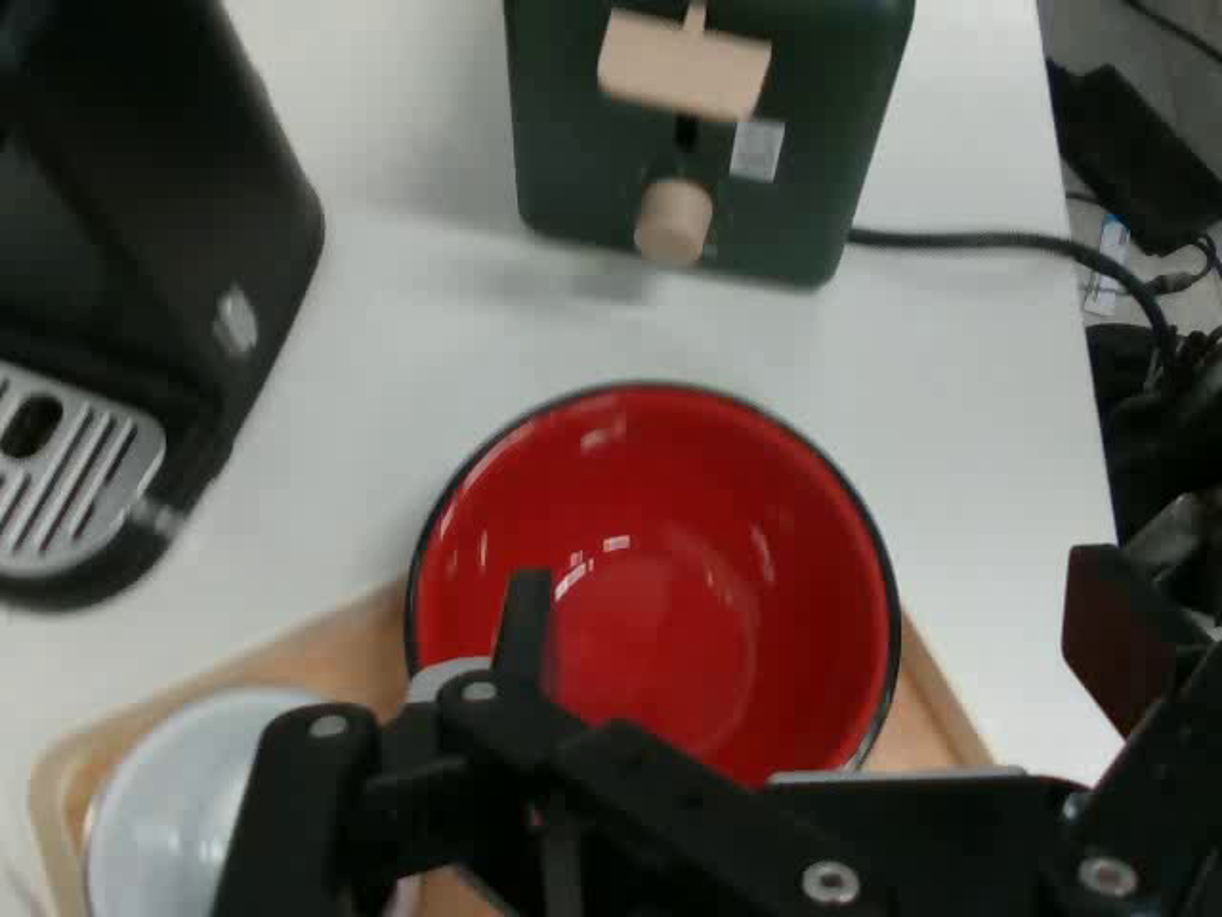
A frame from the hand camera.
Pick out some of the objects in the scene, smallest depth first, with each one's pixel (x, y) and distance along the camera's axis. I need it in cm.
1. white bowl: [159, 831], 35.4 cm
2. black coffee machine: [161, 230], 35.8 cm
3. green toaster: [732, 136], 39.5 cm
4. wooden tray: [354, 654], 41.1 cm
5. red bowl: [722, 591], 41.1 cm

